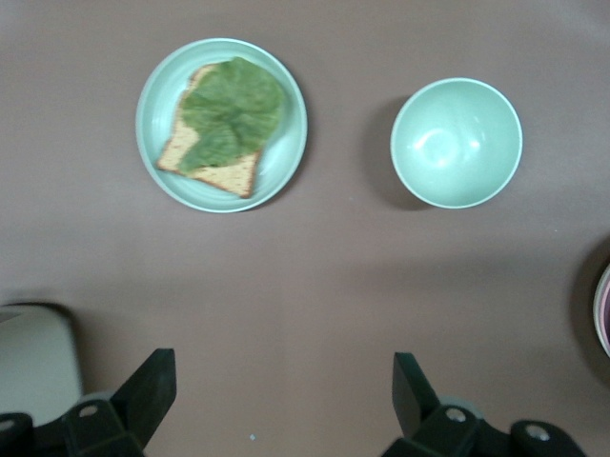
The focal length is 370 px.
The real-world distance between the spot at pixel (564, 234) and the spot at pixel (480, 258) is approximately 10.2 cm.
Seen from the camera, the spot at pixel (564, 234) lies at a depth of 44.0 cm.
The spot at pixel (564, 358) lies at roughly 45.5 cm from the camera.
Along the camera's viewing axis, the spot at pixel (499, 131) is 39.9 cm out.
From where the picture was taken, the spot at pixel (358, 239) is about 45.5 cm away.
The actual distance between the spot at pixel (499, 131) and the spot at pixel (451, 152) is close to 5.4 cm.
